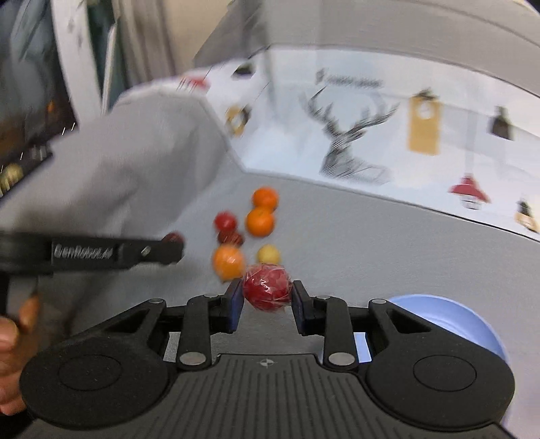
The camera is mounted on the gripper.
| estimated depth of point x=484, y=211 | 30.0 cm. |
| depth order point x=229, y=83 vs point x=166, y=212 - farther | Point x=229, y=83. |
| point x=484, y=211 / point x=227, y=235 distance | 40.6 cm. |
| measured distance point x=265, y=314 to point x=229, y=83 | 41.8 cm. |
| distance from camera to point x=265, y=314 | 23.9 cm. |
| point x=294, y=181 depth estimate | 40.9 cm. |
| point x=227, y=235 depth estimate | 30.8 cm. |
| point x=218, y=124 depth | 39.1 cm. |
